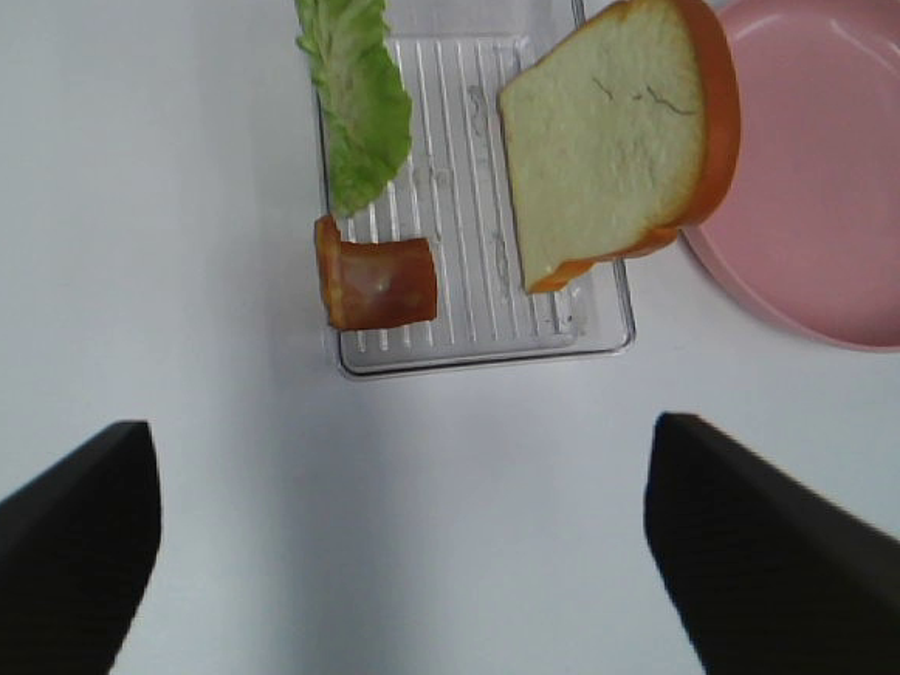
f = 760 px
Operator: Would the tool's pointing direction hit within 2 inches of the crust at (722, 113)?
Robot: Nope.
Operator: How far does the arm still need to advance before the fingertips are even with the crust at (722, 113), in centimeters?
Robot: 16.8 centimeters.
